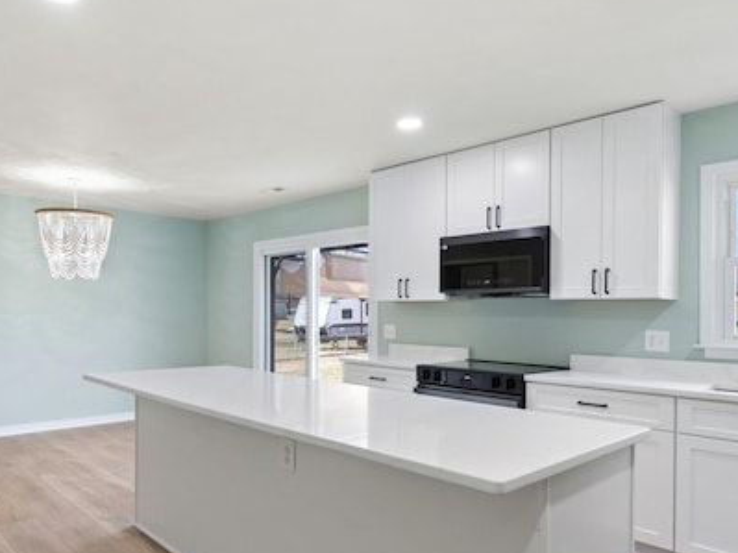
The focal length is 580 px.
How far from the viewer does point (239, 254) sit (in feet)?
20.7

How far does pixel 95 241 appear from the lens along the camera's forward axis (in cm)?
420

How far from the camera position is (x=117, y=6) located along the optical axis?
2.06m

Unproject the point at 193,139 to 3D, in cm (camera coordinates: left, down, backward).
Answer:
(113, -87, -363)

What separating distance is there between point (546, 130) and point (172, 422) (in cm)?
268

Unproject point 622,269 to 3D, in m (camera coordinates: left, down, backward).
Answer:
(-1.34, -0.03, -3.25)

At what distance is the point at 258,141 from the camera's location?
3708mm

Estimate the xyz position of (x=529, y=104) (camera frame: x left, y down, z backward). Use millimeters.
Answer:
(-827, -893, -3174)

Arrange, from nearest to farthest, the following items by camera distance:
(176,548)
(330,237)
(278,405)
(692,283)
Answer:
(278,405)
(176,548)
(692,283)
(330,237)

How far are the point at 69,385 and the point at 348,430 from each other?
16.0 feet

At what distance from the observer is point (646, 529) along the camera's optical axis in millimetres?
2853

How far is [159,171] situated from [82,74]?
176 centimetres

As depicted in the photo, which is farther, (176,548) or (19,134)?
(19,134)

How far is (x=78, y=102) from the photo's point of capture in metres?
2.95

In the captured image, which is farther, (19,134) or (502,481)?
(19,134)

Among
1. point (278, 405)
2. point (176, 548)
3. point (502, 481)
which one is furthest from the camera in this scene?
point (176, 548)

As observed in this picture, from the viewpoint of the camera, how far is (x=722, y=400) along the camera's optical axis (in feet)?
8.76

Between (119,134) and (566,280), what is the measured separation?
2.82m

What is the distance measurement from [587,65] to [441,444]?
1.97 meters

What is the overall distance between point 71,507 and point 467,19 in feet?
11.1

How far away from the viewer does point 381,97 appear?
3.02 meters

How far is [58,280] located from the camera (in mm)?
5439

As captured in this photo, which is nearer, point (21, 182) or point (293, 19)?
point (293, 19)
